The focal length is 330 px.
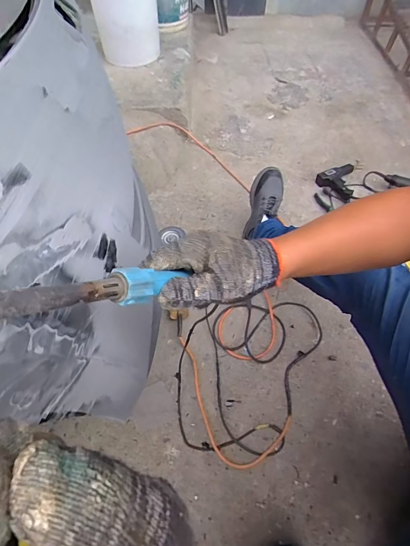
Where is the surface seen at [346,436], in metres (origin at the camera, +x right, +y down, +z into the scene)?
(0.321, 0.370, 0.749)

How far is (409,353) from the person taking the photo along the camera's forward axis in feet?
1.715

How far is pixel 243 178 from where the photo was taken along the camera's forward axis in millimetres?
1342

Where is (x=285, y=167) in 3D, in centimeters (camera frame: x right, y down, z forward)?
(33.3, -43.6, 136.2)

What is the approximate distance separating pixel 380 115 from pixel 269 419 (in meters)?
1.422

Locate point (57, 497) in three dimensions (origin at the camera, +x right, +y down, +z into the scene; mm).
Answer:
(-41, 63, 93)

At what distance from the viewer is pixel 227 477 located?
0.714 meters

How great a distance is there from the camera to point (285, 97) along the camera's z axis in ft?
5.479

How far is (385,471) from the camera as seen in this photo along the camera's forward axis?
0.701m

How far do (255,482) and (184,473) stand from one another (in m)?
0.153

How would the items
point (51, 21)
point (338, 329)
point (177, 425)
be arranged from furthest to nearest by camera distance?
1. point (338, 329)
2. point (177, 425)
3. point (51, 21)

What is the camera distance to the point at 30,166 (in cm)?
21.7

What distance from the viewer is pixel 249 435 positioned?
0.758 m

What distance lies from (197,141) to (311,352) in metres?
1.066

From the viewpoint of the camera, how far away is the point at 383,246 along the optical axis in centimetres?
35.8

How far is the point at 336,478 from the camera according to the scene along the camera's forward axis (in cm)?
70.1

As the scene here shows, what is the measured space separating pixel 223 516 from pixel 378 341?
467 mm

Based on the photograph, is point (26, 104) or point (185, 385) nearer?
point (26, 104)

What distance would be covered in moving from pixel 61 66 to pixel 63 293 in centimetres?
19.5

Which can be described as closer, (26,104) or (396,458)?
(26,104)

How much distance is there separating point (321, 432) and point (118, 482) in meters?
0.779

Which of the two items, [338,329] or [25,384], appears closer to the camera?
[25,384]

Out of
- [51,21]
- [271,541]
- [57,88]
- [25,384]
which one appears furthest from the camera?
[271,541]
